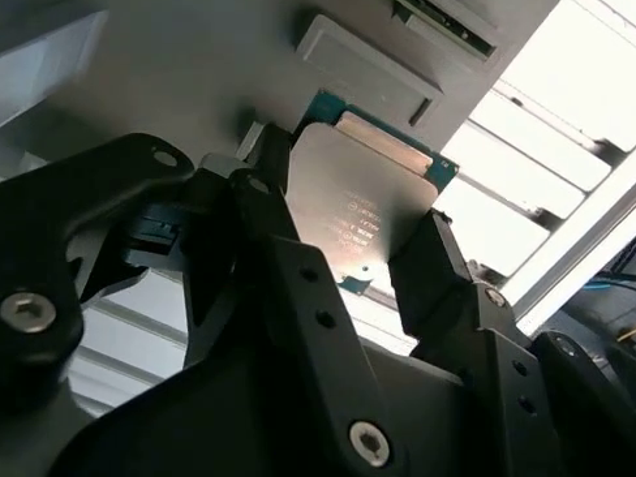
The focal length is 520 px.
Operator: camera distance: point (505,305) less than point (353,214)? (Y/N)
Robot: Y.
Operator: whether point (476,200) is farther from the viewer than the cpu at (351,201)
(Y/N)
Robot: Y.
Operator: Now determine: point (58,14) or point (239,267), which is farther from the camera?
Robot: That's point (58,14).
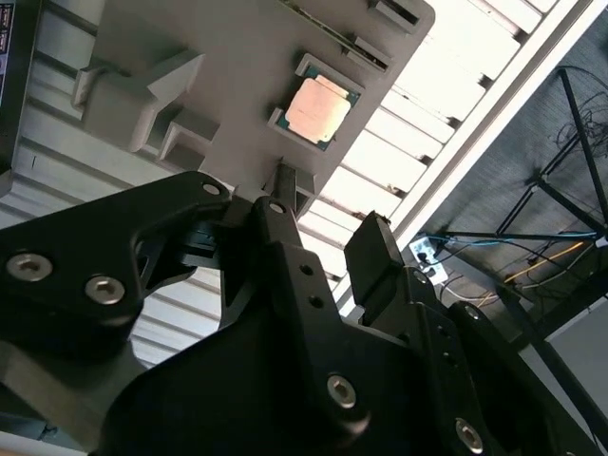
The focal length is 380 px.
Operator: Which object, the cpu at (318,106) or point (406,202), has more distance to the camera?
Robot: That would be point (406,202).
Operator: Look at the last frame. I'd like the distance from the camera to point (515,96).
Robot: It's about 31.7 cm away.
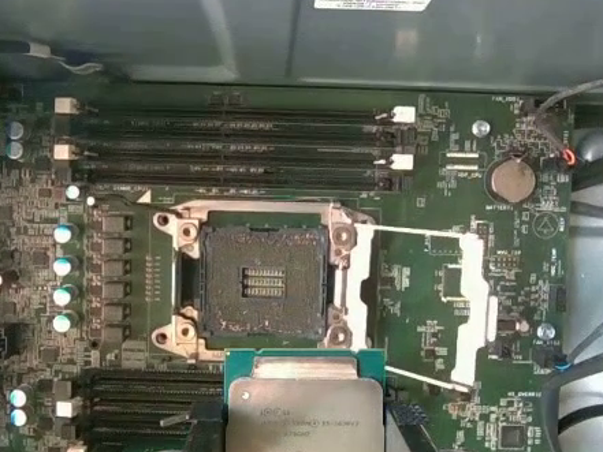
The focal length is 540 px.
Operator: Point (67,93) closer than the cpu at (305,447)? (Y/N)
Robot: N.
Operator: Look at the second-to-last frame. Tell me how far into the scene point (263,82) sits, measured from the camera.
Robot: I'd estimate 30.2 cm.
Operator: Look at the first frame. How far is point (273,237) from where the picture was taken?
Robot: I'd say 9.1 cm.
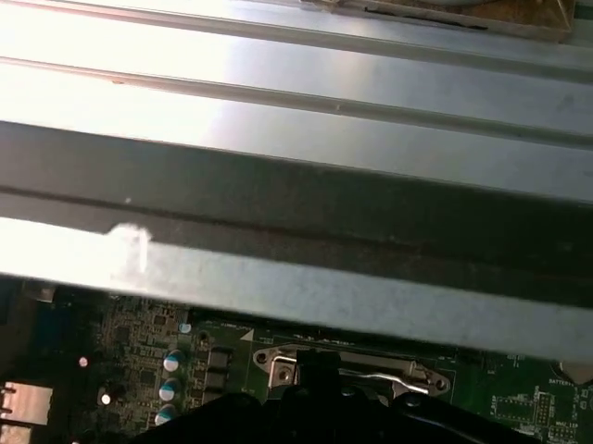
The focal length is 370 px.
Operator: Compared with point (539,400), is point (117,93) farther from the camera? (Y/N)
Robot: Y.
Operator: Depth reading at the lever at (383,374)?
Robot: 19.1 cm or so.
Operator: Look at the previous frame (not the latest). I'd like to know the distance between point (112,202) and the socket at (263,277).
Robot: approx 7.9 cm
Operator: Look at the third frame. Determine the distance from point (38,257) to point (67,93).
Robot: Around 7.8 cm.
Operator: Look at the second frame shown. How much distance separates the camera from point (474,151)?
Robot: I'd estimate 34.1 cm.
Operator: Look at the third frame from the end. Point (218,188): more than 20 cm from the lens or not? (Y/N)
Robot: N.
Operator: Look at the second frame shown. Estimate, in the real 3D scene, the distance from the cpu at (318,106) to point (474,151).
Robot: Around 15.3 cm, point to point.
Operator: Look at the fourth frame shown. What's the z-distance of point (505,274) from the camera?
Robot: I'd say 4.4 cm.
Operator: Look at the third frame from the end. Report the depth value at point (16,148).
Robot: Estimated at 32.2 cm.
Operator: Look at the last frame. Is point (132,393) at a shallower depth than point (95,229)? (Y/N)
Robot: N.
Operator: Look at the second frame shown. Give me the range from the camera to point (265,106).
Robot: Looks like 31.2 cm.
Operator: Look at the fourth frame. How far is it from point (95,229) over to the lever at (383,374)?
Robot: Close to 18.0 cm.
